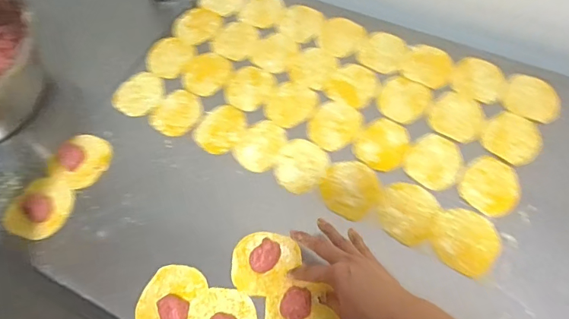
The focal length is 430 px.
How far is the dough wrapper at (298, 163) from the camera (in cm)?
60.5
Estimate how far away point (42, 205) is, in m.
0.57
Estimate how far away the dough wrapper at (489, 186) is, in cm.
56.9
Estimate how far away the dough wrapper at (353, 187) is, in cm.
57.9
